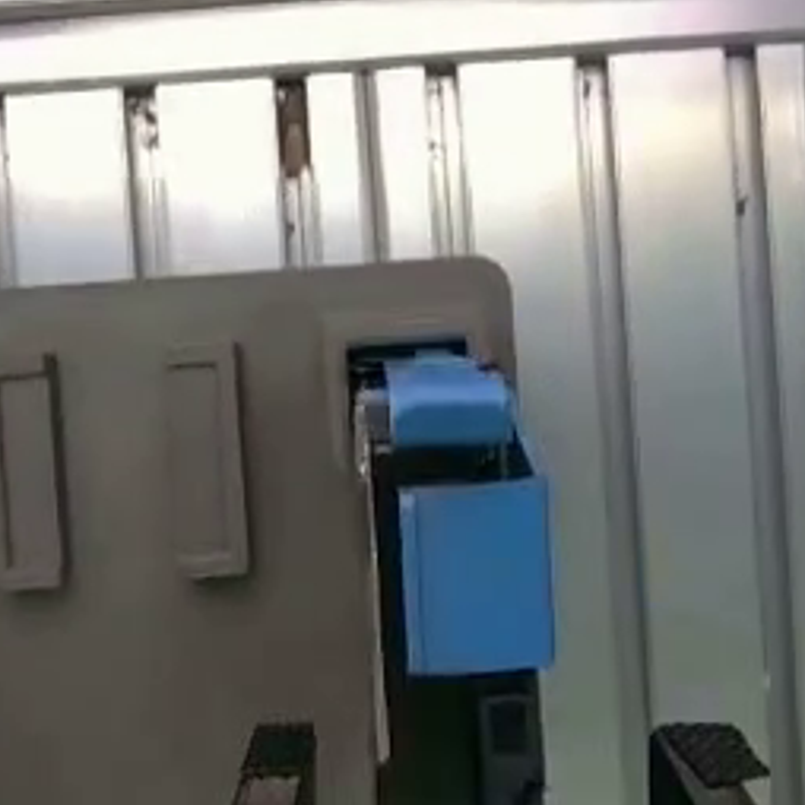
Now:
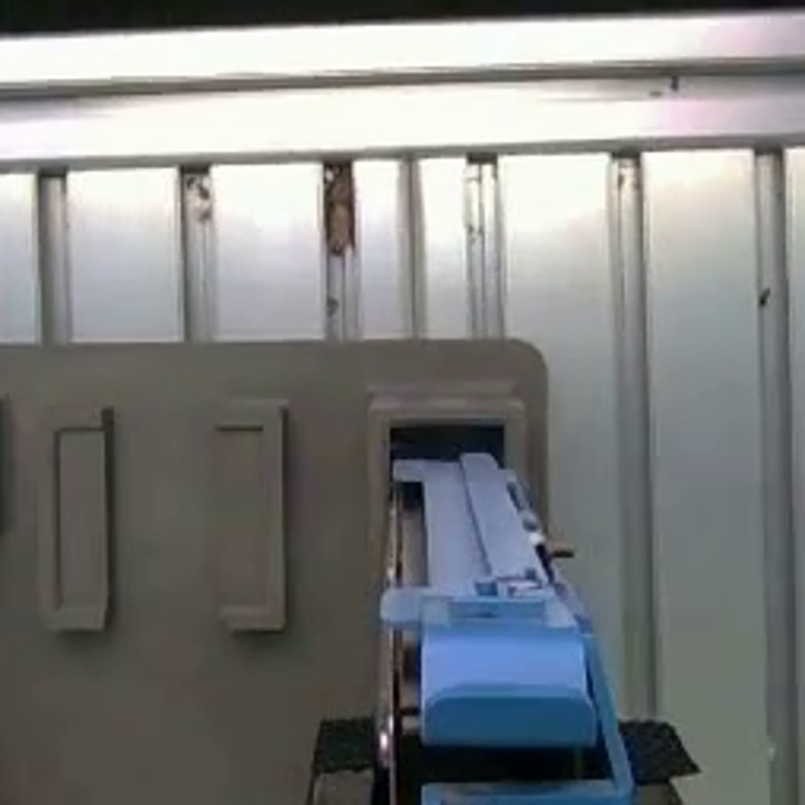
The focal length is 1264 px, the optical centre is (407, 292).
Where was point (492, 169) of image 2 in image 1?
[452, 80]
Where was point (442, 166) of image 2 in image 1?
[399, 78]
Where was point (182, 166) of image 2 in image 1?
[125, 88]
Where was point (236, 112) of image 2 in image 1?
[181, 30]
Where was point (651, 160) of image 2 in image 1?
[618, 65]
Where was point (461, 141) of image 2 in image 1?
[418, 50]
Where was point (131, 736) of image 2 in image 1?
[94, 693]
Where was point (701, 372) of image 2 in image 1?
[680, 286]
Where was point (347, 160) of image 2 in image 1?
[299, 75]
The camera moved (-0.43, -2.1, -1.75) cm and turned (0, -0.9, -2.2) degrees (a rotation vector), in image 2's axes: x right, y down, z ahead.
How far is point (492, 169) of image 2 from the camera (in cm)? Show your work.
In image 1: (452, 80)
Lens distortion: small
Without the rotation = (452, 80) rotated by (0, 0.9, 2.2) degrees = (480, 82)
Parallax in y = 82 - 169 = -87 px
Pixels from centre = 82 - 292 = -210 px
Depth = (focal length · move down - pixels from centre · move ahead) / parallax = (1264 · (-2.1) - (-210) · (-1.75)) / (-87) = (-2654.4 - 367.5) / (-87) = -3021.9 / (-87) = 34.7 cm
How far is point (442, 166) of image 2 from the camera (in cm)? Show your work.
In image 1: (399, 78)
Lens distortion: small
Without the rotation = (399, 78) rotated by (0, 0.9, 2.2) degrees = (427, 78)
Parallax in y = 78 - 166 = -88 px
Pixels from centre = 78 - 292 = -214 px
Depth = (focal length · move down - pixels from centre · move ahead) / parallax = (1264 · (-2.1) - (-214) · (-1.75)) / (-88) = (-2654.4 - 374.5) / (-88) = -3028.9 / (-88) = 34.4 cm
